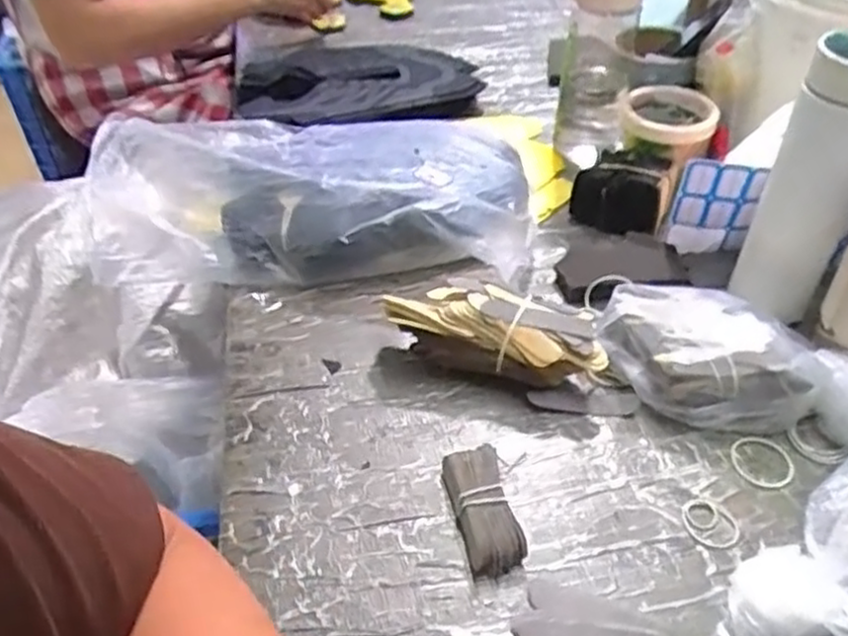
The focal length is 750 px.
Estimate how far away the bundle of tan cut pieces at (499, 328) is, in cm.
59.5
